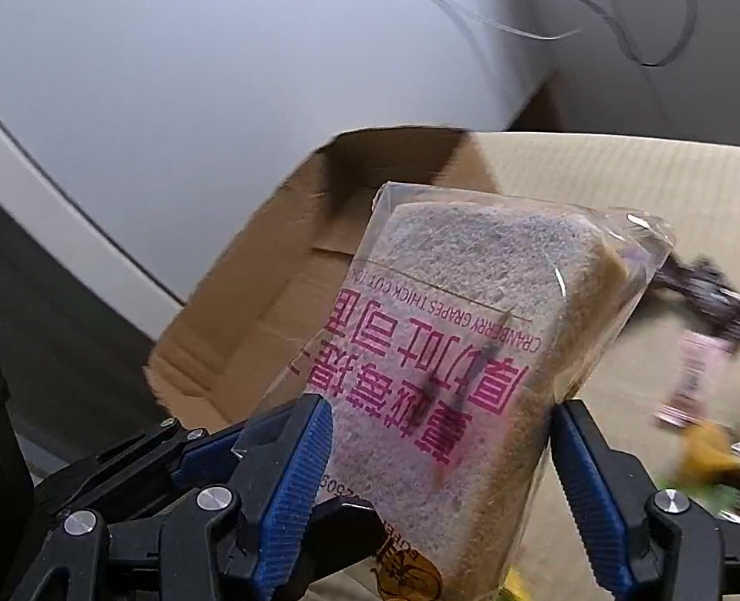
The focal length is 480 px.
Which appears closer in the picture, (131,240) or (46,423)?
(131,240)

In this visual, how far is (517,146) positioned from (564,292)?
29.1 centimetres

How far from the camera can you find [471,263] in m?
0.12

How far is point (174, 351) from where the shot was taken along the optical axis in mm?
342

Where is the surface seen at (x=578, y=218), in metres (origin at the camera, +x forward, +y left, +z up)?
(0.106, -0.050, 0.020)

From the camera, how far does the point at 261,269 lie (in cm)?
38.2

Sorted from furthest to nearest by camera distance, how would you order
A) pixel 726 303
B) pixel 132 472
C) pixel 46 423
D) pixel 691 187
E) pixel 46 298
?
pixel 46 423
pixel 46 298
pixel 691 187
pixel 726 303
pixel 132 472

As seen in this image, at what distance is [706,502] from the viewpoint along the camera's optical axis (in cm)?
14.0

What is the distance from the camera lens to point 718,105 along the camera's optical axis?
0.48m

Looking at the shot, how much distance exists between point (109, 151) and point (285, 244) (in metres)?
0.17

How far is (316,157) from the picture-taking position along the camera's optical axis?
0.40m

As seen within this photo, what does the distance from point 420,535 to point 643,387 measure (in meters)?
0.15

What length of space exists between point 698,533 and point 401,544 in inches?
2.57

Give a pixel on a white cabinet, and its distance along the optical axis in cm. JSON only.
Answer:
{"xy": [162, 30], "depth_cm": 31.2}

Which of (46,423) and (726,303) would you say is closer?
(726,303)

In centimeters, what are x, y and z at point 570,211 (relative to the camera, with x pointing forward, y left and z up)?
(10.9, -5.0, 2.2)

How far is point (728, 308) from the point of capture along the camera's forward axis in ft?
0.59

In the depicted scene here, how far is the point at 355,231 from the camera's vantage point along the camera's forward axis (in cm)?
38.8
